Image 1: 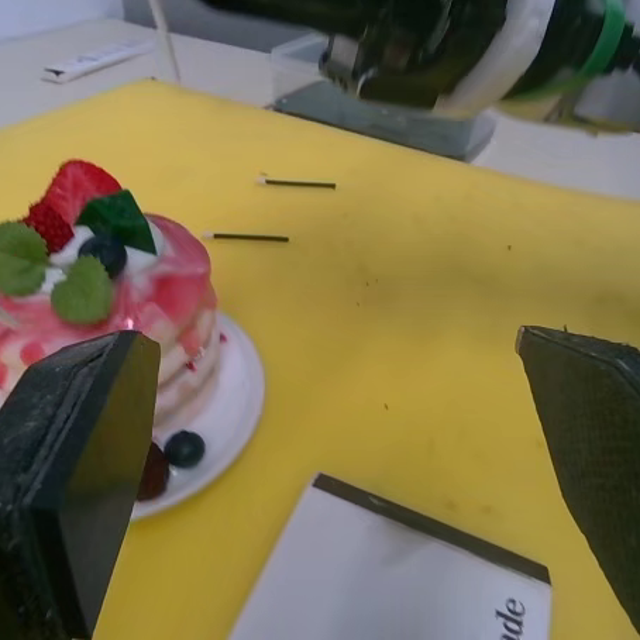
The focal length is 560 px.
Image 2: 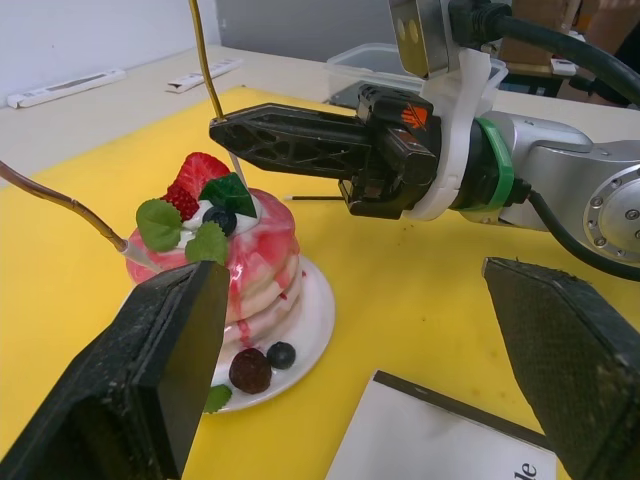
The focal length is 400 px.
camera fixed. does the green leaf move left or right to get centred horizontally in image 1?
right
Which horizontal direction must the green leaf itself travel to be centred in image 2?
right
